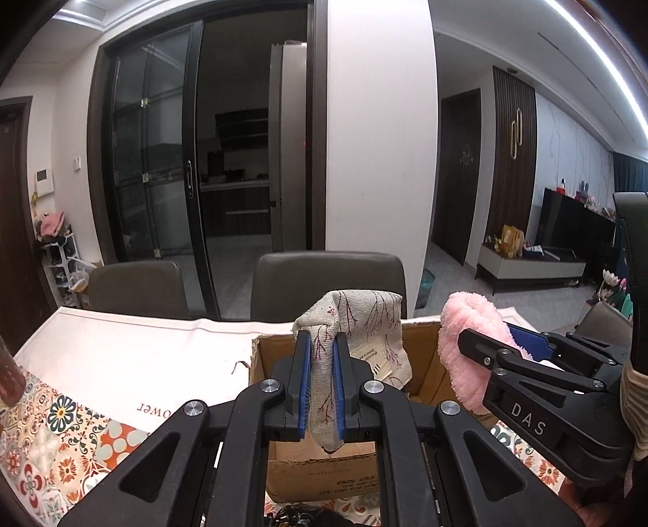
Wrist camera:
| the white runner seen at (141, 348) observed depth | 41.3 cm |
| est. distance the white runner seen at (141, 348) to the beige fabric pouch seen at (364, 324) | 50.2 cm |
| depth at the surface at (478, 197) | 217.8 cm |
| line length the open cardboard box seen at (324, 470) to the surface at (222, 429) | 12.6 cm |
